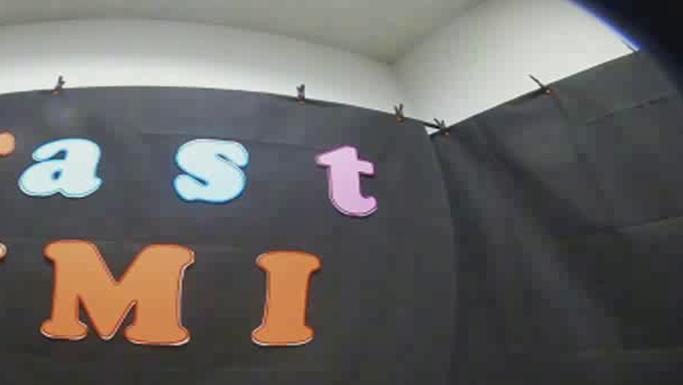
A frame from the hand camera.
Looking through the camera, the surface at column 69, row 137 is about 80.4 centimetres away.
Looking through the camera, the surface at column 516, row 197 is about 105.4 centimetres away.
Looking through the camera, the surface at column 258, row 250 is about 91.6 centimetres away.
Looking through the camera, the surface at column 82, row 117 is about 84.0 centimetres away.
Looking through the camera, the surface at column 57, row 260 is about 68.5 centimetres away.
